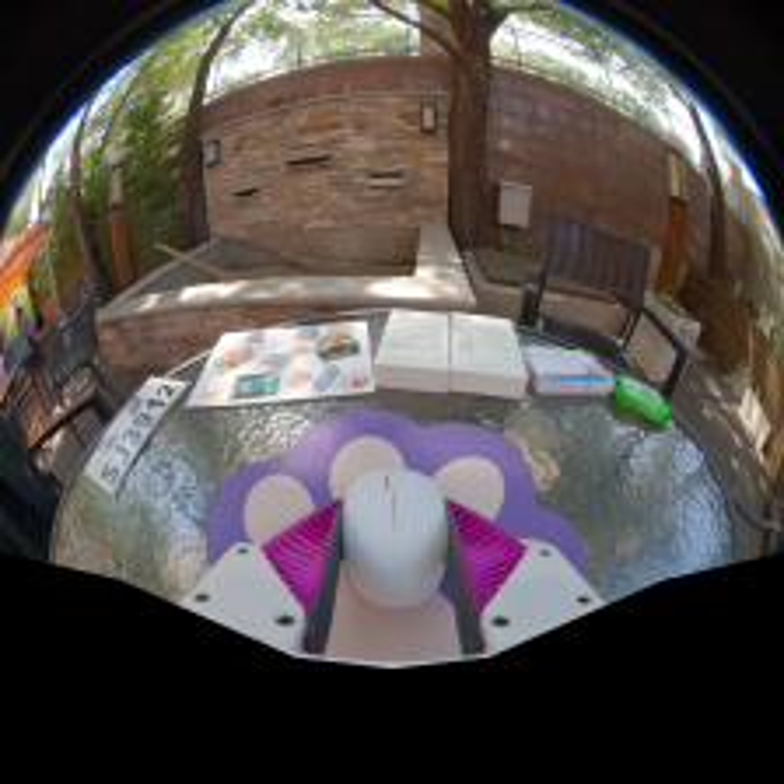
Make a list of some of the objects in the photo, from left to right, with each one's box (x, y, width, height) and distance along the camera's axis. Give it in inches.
- sticker sheet: [186, 322, 188, 88], 13.1 in
- tree: [186, 4, 66, 241], 102.8 in
- white box: [374, 312, 74, 80], 11.9 in
- white box: [448, 312, 80, 87], 11.6 in
- grey electrical box: [497, 182, 35, 46], 90.8 in
- black metal chair: [518, 214, 172, 185], 37.0 in
- white box: [525, 346, 91, 50], 11.6 in
- green plastic object: [616, 374, 56, 50], 10.4 in

